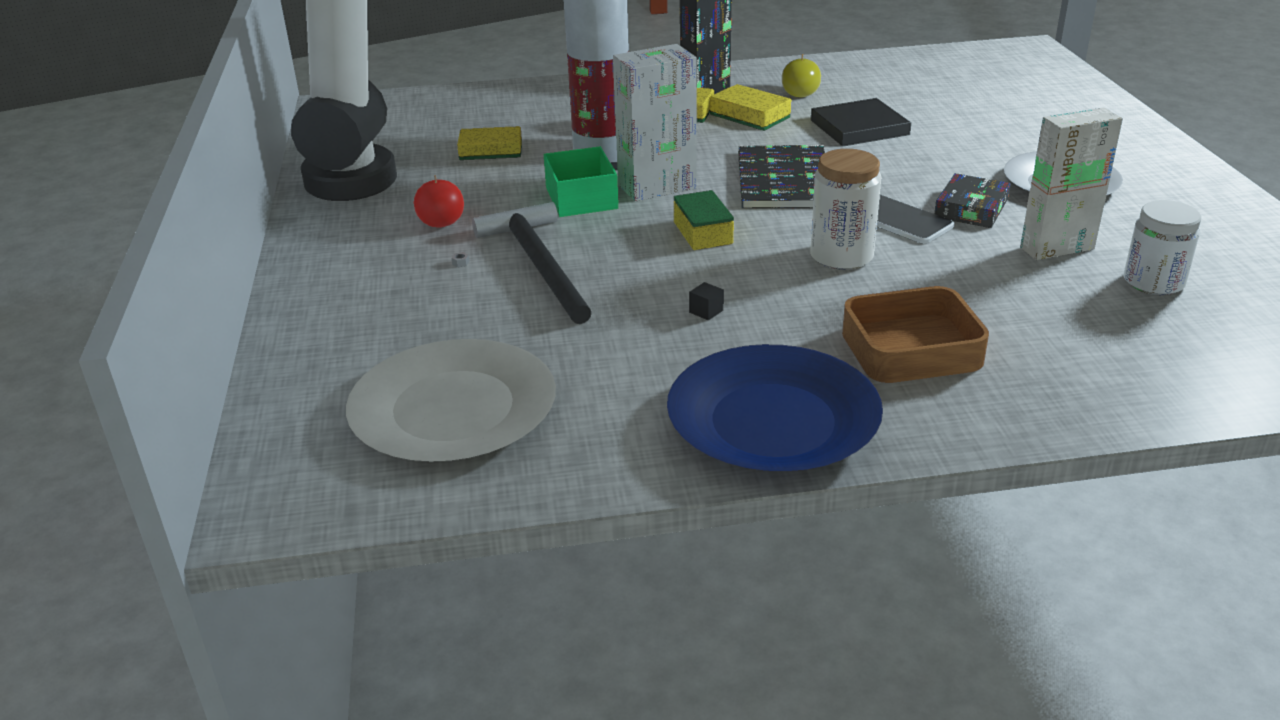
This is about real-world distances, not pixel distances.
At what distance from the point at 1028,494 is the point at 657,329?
1.139 meters

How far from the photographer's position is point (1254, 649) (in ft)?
6.067

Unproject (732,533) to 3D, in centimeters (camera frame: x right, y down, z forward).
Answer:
(16.8, 31.5, 210.6)

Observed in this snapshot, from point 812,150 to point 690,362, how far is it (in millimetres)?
563

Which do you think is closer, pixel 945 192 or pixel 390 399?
pixel 390 399

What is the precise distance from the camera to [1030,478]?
1.119 meters

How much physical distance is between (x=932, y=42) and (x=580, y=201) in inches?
121.43

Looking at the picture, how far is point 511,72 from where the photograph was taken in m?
4.119

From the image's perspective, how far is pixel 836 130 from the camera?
1742 mm

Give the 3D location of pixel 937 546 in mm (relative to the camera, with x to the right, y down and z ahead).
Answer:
(529, 332, 2064)

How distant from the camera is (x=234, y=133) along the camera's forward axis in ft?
4.690

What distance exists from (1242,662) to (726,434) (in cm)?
116.6

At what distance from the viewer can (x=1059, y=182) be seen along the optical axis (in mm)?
1380

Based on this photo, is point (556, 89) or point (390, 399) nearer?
point (390, 399)

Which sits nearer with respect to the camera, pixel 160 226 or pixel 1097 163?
pixel 160 226

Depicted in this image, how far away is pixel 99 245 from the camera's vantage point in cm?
310.7

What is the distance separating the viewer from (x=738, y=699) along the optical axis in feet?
5.889
